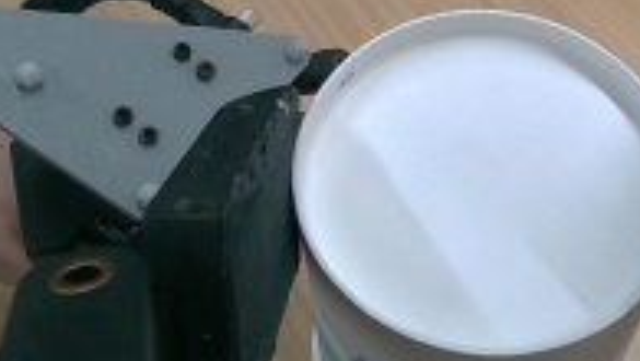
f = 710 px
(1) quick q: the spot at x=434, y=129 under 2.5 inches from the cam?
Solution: No
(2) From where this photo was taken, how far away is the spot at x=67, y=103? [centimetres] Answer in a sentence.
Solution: The distance between the lens and the spot at x=67, y=103 is 15.8 centimetres.
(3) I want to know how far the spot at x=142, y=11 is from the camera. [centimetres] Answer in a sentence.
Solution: From where the picture was taken, the spot at x=142, y=11 is about 50.6 centimetres away.
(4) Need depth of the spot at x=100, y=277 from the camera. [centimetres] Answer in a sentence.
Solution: Relative to the camera, the spot at x=100, y=277 sits at a depth of 7.2 centimetres.
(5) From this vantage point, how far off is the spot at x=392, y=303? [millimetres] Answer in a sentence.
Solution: The distance from the camera to the spot at x=392, y=303 is 84 millimetres.
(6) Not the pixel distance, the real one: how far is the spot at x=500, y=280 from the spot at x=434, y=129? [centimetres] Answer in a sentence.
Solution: The spot at x=500, y=280 and the spot at x=434, y=129 sit about 2.2 centimetres from each other.
